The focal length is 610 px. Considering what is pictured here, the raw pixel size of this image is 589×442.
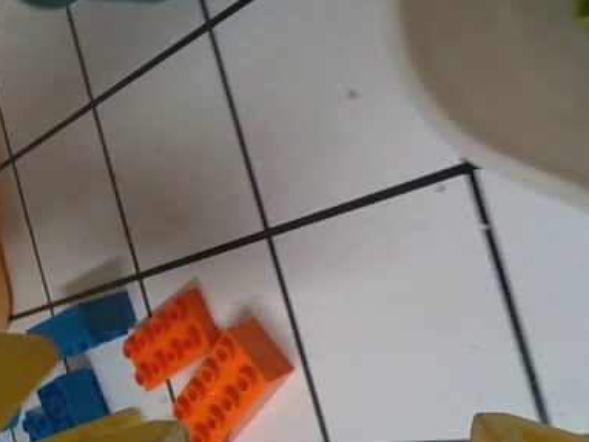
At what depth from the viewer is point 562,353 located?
0.661 ft

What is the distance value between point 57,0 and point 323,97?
111mm

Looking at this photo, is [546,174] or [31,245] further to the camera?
[31,245]

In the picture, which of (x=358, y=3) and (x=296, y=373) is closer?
(x=358, y=3)

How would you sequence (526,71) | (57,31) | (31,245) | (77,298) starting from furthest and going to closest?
(31,245), (77,298), (57,31), (526,71)

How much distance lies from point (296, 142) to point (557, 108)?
0.107 meters

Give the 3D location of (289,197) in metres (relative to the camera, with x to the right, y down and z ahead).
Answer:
(-0.002, -0.010, 0.266)

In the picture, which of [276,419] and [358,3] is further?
[276,419]

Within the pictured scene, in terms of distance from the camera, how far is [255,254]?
0.927ft

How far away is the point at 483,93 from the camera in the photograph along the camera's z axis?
0.559ft

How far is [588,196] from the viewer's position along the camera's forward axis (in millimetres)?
130

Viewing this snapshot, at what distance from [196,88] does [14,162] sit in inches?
7.15

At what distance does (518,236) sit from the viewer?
0.205 meters

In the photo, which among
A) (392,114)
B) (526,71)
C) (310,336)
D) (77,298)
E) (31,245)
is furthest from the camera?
(31,245)

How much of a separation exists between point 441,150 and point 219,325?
14.6 cm

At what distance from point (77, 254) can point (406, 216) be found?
0.226m

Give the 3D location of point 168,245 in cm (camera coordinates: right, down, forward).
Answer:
(-6.5, 1.3, 31.9)

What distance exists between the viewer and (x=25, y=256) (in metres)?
0.411

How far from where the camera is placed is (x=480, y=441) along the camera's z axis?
8.5cm

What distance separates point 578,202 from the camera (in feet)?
0.433

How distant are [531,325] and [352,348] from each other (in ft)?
0.252

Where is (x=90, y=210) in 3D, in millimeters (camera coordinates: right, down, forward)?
(-119, -6, 359)

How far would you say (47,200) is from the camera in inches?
15.20
